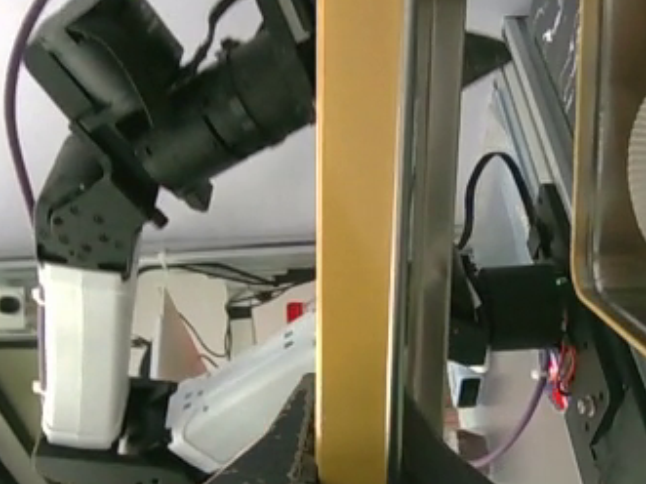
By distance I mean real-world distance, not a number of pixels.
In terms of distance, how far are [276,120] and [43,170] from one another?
0.486 metres

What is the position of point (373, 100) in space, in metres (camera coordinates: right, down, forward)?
(0.006, -0.016, 0.087)

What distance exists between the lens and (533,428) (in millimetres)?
672

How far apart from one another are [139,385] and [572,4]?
0.429 meters

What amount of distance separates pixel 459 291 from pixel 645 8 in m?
0.227

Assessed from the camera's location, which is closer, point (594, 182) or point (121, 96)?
point (594, 182)

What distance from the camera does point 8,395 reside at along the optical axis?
4.005 meters

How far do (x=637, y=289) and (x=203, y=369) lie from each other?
29.36 inches

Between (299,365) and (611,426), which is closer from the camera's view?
(611,426)

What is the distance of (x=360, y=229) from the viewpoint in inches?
3.54

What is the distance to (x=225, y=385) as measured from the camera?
1.862 feet

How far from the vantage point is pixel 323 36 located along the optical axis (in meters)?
0.087

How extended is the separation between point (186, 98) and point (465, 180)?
502 millimetres

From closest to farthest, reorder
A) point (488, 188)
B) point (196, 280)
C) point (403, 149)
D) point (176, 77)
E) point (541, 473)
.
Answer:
point (403, 149) < point (176, 77) < point (541, 473) < point (488, 188) < point (196, 280)

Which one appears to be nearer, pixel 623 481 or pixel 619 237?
pixel 619 237

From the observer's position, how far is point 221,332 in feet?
3.323

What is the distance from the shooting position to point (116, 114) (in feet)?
1.365

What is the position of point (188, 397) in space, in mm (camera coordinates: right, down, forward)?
(-102, 119, 583)

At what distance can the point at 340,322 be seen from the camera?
91 mm

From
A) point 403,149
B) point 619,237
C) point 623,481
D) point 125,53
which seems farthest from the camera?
point 623,481

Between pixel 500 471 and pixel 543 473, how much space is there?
169mm

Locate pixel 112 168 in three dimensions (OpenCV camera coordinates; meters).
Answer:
(-0.116, -0.040, 0.433)

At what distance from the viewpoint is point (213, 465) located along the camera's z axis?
1.896 ft
